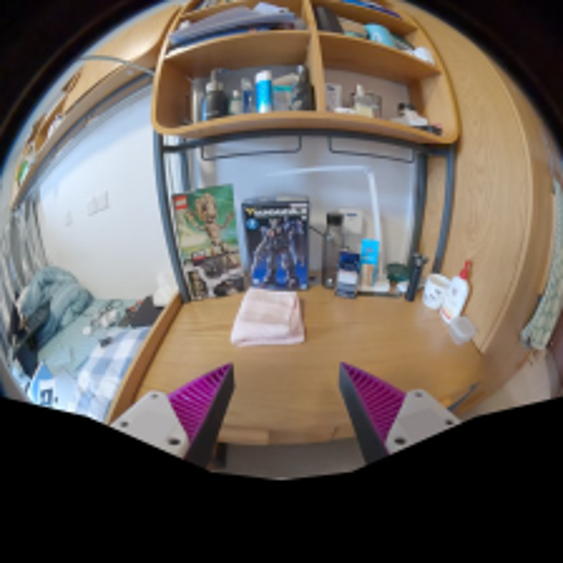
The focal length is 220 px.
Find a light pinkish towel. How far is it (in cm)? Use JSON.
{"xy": [265, 317], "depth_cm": 57.0}
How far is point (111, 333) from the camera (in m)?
0.650
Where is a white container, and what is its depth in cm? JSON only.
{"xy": [458, 292], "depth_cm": 48.9}
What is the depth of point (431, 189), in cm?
63.0
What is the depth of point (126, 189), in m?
0.732
